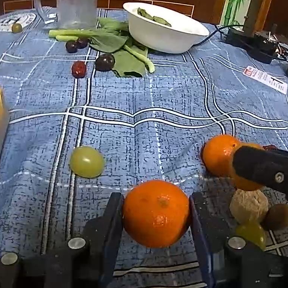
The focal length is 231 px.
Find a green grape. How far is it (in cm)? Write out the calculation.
Pixel: (87, 162)
Endpoints: (70, 156), (104, 168)
Span in pixels = √((104 - 70)² + (168 - 156)²) = 36 px
Real span ≈ 2.7 cm
Distance = focal length × real span / span in pixels = 231 × 2.7 / 36 = 17.3 cm
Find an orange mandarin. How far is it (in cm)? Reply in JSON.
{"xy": [156, 213], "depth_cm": 10.2}
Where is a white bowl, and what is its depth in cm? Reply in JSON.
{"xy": [166, 31], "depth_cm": 31.1}
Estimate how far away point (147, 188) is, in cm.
11.2
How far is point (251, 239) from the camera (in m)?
0.131
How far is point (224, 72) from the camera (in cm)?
34.9
